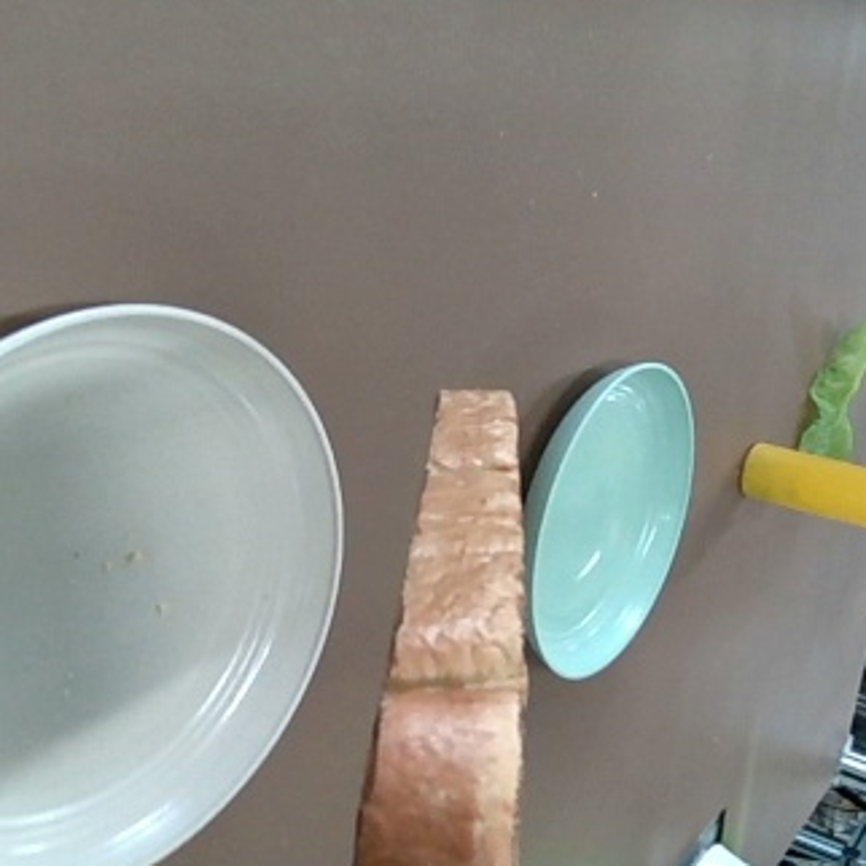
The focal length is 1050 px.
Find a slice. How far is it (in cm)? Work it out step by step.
Pixel: (445, 765)
Endpoints: (370, 768), (520, 781)
Span in the image = sqrt((520 - 370)^2 + (781 - 768)^2) = 151 px
True span: about 1.8 cm
Distance = focal length * true span / span in the image = 1050 * 1.8 / 151 = 12.5 cm
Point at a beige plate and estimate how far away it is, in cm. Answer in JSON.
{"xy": [68, 603], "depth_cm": 33.8}
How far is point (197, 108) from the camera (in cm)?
33.8
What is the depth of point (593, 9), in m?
0.518
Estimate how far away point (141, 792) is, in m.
0.381
